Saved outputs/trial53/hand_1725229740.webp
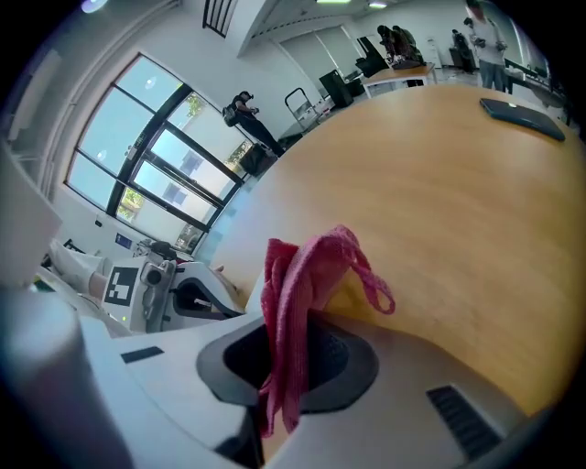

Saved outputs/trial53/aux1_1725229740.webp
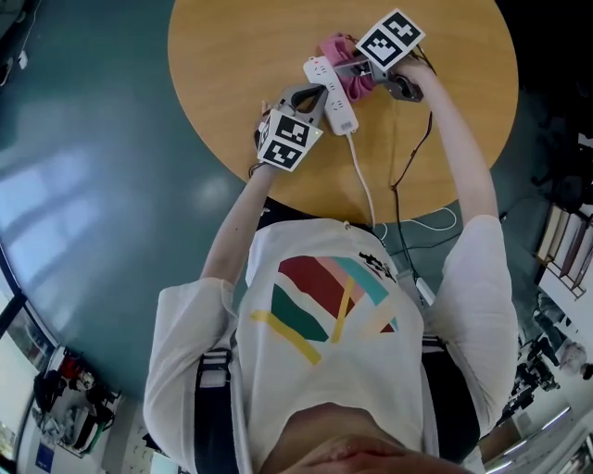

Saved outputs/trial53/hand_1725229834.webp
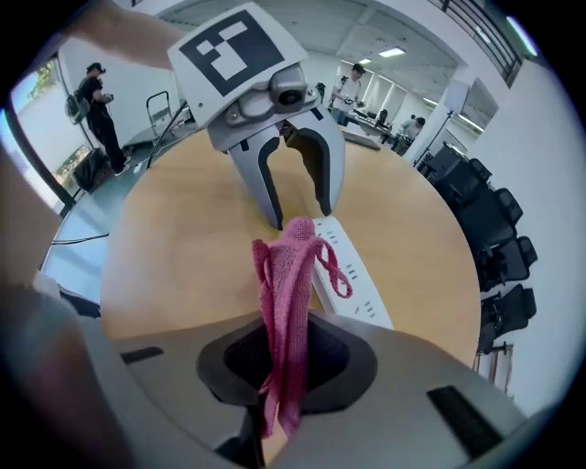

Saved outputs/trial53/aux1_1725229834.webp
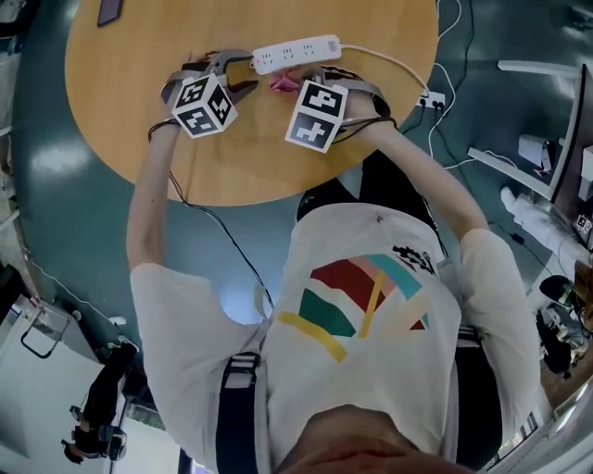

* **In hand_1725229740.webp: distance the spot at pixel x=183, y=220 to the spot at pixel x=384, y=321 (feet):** 13.5
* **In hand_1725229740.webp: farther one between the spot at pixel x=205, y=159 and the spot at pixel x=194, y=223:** spot at pixel x=194, y=223
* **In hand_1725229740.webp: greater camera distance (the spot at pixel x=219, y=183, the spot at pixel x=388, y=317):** spot at pixel x=219, y=183
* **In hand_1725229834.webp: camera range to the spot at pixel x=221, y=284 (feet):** 0.4
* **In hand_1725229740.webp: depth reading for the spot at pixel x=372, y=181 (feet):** 0.5
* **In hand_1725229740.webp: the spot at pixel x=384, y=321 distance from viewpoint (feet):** 0.3
